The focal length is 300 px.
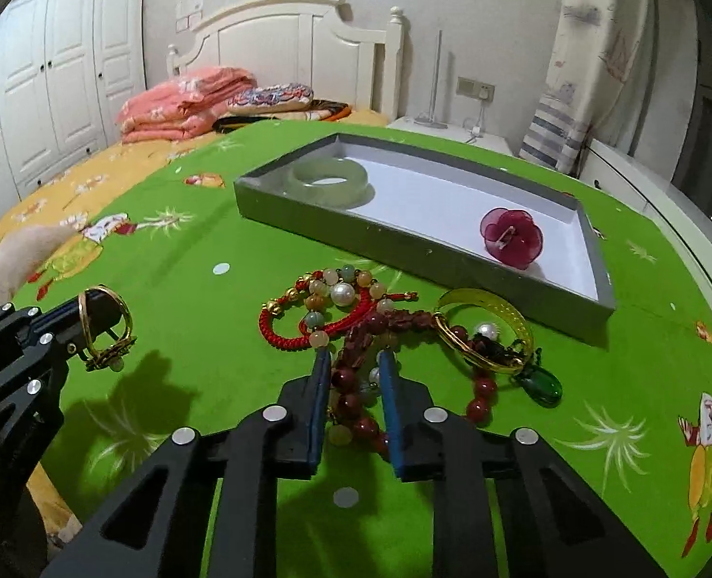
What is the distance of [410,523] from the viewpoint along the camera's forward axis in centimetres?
9.0

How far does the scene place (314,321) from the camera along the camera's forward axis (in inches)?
6.03

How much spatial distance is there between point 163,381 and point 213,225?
0.479ft

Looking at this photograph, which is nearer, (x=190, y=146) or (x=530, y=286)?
(x=530, y=286)

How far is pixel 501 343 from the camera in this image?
0.507 feet

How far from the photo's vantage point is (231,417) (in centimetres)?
12.0

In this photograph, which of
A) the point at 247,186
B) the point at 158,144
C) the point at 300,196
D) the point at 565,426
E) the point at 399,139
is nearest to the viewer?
the point at 565,426

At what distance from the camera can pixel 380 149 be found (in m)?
0.315

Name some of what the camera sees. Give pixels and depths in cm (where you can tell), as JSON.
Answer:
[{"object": "dark red bead bracelet", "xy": [352, 401]}, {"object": "grey box", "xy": [400, 242], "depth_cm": 17.8}, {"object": "red cord bracelet", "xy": [294, 326]}, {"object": "yellow-gold bangle", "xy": [492, 329]}, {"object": "red flower brooch", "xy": [511, 237], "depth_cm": 17.5}, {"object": "pale green jade bangle", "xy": [330, 182]}]

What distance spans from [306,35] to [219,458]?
1.636 meters

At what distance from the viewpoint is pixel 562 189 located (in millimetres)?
335

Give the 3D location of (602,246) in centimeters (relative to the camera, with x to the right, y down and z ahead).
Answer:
(26.8, -4.5, 23.8)

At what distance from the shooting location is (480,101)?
107.3cm

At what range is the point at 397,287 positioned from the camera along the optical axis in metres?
0.184

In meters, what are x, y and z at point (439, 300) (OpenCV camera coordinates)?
(0.048, 0.007, 0.167)

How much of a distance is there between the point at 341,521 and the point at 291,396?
6.1cm

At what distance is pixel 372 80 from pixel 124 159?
1208 mm

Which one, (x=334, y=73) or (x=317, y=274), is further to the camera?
(x=334, y=73)
